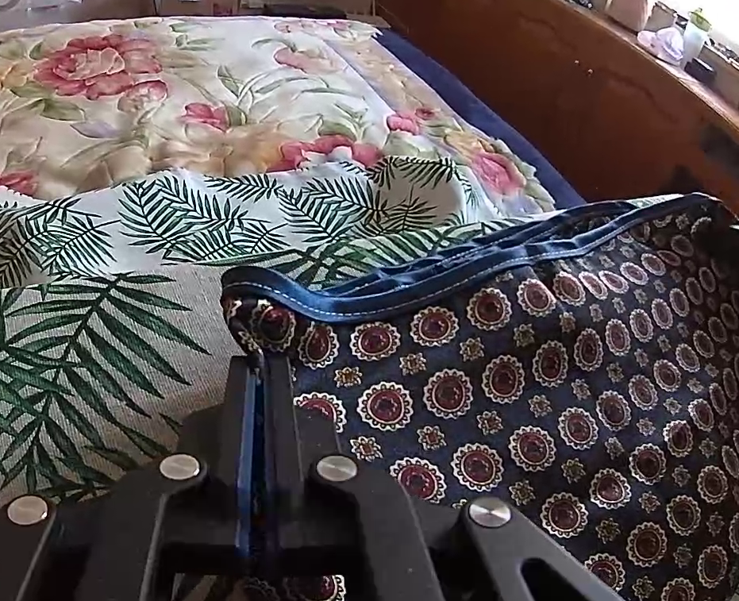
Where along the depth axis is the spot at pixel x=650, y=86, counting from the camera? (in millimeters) 1019 mm
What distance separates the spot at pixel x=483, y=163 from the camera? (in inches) 31.4 in
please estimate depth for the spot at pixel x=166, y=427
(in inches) 5.4 in
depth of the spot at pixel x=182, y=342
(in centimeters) 15.7 cm
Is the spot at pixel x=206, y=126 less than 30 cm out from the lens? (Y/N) N
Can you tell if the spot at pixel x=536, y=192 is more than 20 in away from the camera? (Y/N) Y
